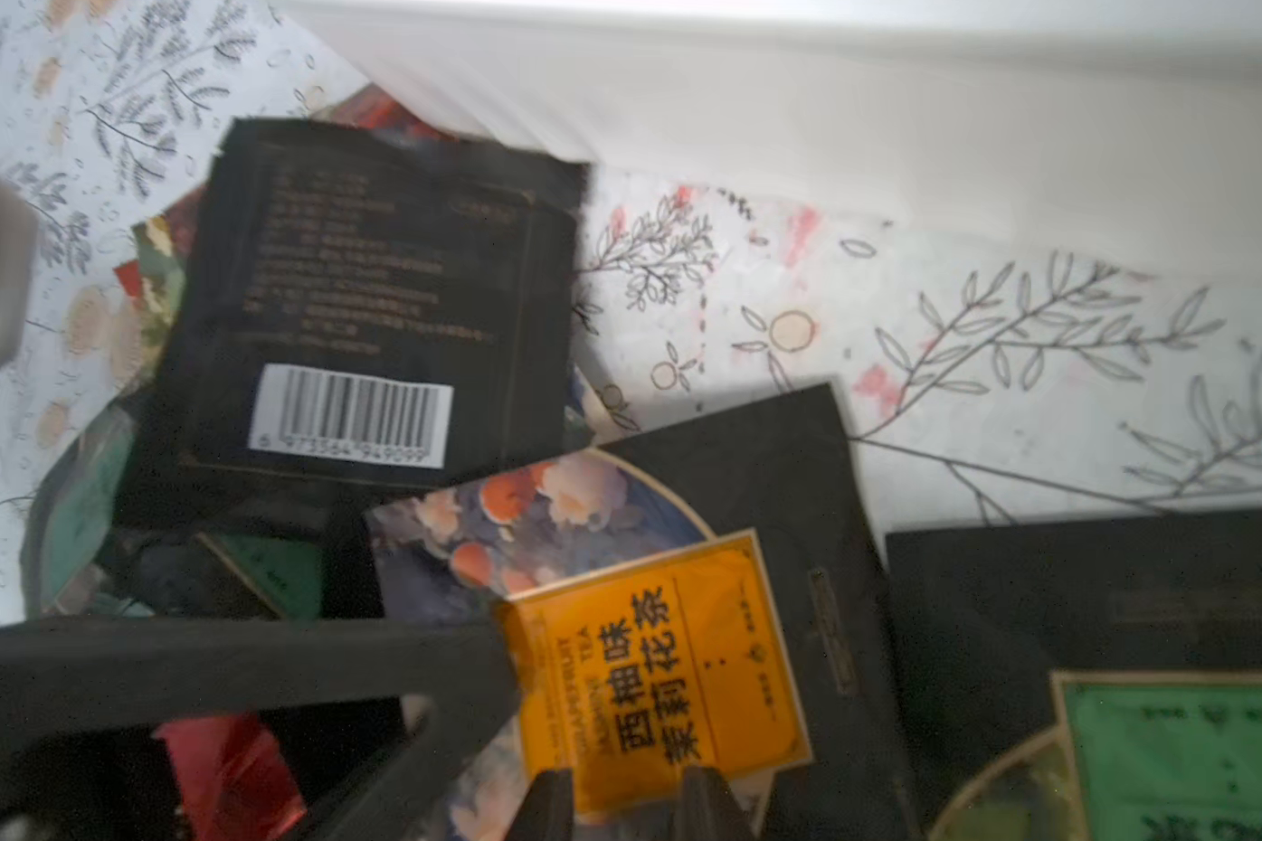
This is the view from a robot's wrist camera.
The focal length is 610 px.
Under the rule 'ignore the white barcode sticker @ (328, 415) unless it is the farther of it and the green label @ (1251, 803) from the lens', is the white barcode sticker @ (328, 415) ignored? No
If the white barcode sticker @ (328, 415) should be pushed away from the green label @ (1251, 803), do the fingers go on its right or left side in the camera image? Right
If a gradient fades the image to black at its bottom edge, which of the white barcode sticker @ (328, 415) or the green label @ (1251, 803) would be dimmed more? The green label
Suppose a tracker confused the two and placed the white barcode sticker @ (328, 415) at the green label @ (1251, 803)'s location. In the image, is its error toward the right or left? Right
